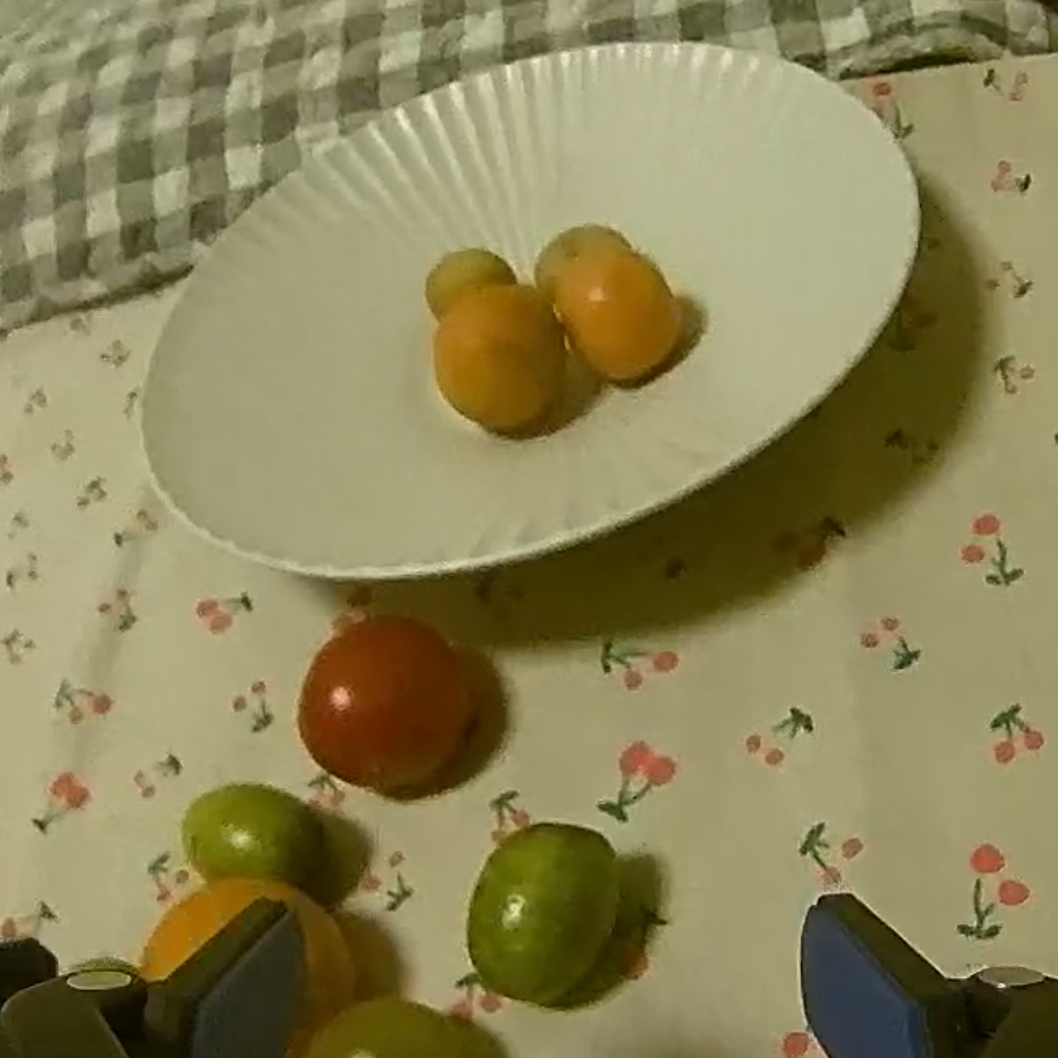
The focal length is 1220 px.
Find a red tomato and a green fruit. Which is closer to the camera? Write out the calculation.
Red tomato: pixel (386, 699), depth ≈ 25.3 cm
Green fruit: pixel (539, 926), depth ≈ 21.6 cm
Depths: 21.6 < 25.3
Closer to the camera: green fruit
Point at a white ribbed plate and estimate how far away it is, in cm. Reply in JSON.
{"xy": [295, 427], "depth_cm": 32.2}
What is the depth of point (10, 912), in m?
0.280
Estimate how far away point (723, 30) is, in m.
0.355
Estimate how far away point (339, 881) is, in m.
0.258
